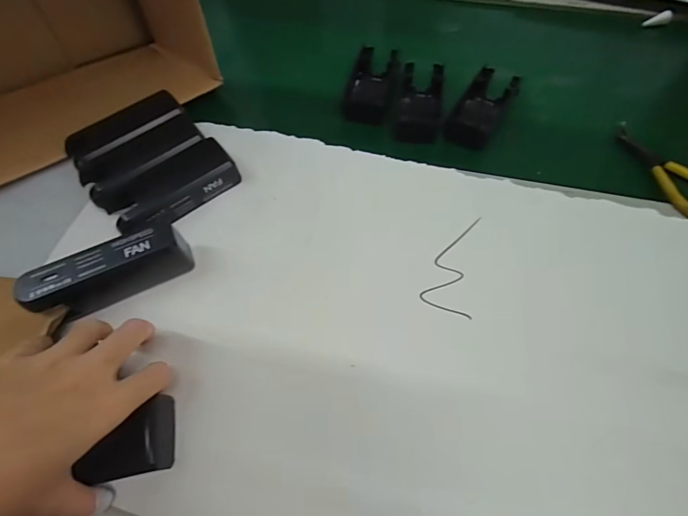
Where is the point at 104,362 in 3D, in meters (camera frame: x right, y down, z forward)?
(-0.135, 0.059, 0.208)

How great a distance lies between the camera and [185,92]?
0.387 metres

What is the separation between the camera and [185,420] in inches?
9.71

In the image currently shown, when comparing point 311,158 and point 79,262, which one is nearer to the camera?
point 79,262

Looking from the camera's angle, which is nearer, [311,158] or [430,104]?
[311,158]

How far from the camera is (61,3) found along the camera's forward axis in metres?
0.391

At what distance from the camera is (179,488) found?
0.225 m

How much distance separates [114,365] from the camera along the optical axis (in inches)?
8.37

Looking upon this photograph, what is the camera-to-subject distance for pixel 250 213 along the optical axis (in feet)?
1.056

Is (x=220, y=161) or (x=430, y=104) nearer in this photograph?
(x=220, y=161)

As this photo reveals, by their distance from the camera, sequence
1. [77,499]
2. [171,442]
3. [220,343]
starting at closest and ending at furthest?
[77,499], [171,442], [220,343]

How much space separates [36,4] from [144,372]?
1.371 ft

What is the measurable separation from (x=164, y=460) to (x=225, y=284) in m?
0.126

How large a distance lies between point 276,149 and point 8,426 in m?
0.269

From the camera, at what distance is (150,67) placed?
40.3 cm

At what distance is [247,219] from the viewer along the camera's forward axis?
1.049 feet

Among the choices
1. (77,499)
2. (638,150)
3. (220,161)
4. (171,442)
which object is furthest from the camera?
(638,150)

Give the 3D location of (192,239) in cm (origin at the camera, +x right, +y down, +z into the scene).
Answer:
(-12.6, -1.5, 30.5)

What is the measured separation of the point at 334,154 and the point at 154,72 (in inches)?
9.14

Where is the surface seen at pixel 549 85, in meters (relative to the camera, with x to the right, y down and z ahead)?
(0.235, -0.197, 0.422)

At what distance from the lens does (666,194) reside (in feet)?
1.086

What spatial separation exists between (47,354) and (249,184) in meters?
0.193

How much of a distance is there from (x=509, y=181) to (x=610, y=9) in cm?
35.2
